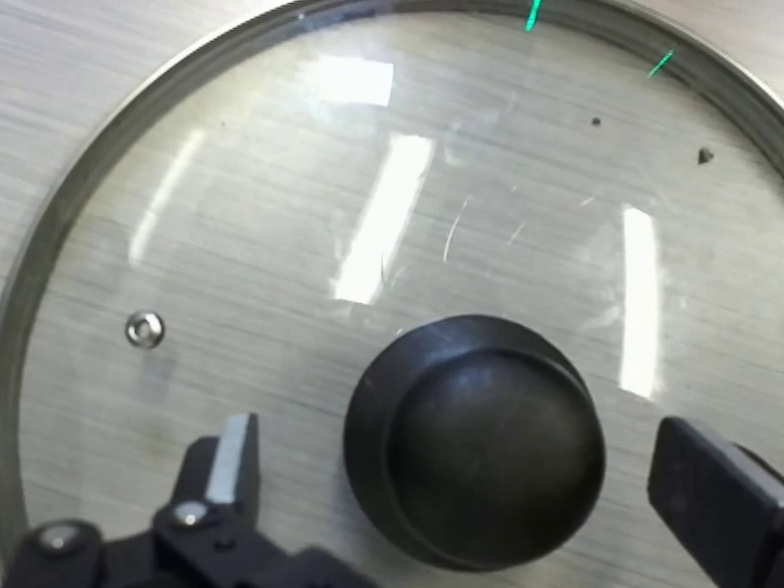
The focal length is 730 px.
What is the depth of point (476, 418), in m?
0.155
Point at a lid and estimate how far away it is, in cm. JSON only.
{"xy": [392, 165], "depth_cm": 21.1}
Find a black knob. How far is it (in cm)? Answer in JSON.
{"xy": [472, 440], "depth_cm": 15.5}
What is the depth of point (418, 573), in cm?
20.6
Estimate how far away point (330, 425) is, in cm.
20.4
